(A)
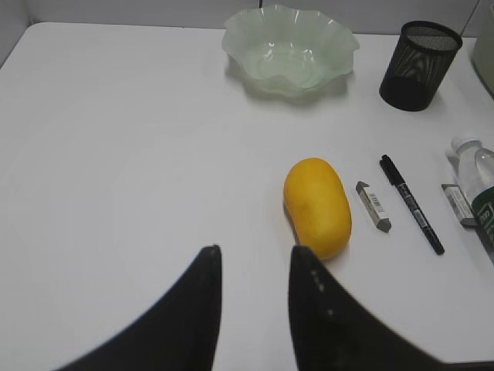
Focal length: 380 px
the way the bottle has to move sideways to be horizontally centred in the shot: left.
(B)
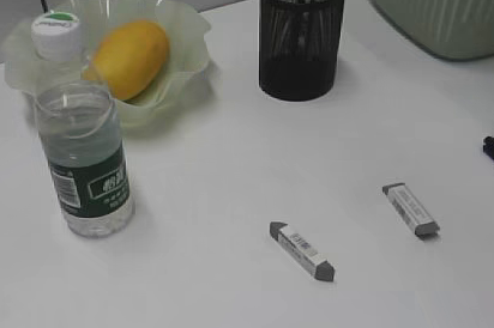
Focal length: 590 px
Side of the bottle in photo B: left.
